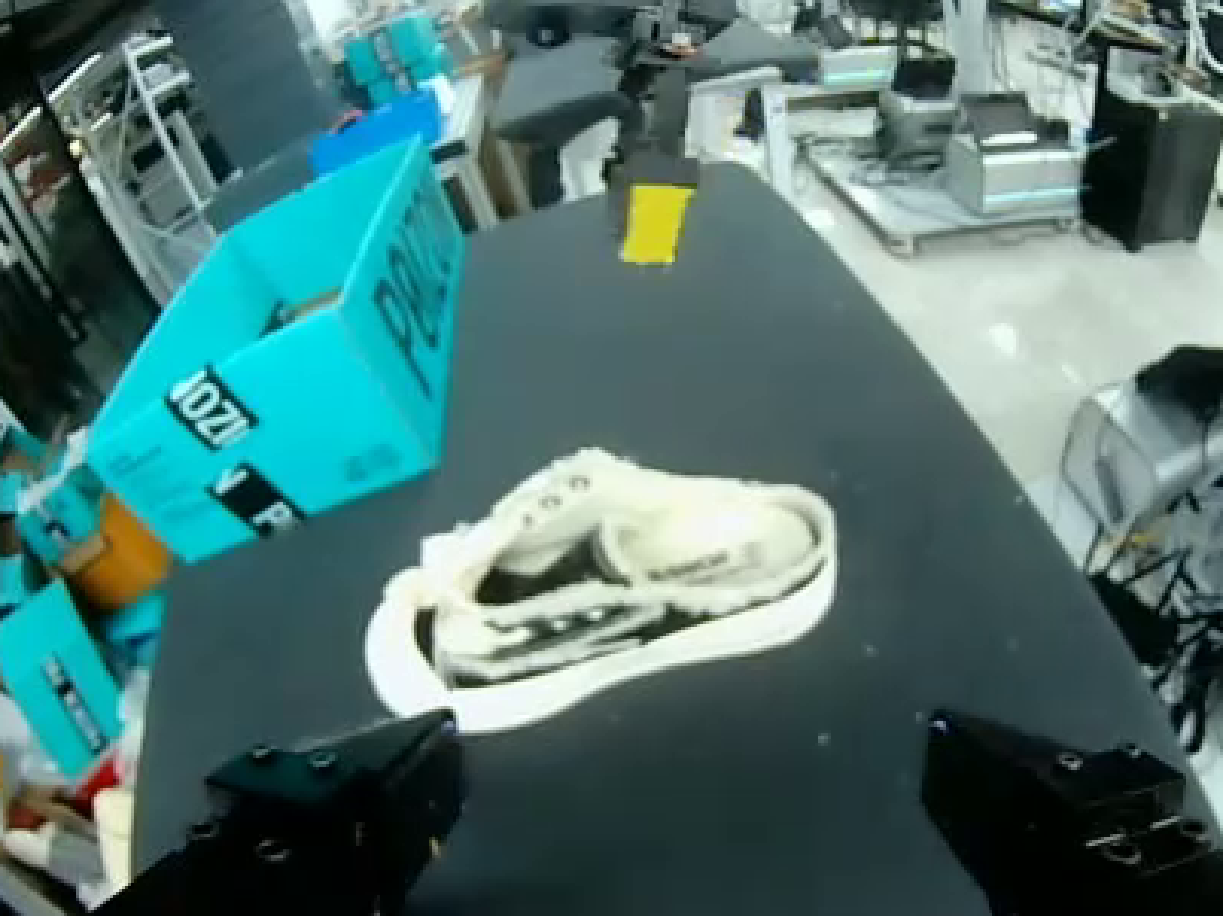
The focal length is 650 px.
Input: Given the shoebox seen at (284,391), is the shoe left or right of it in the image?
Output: right
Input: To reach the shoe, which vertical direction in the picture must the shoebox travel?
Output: down
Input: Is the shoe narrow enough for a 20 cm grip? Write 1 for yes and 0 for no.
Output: 1
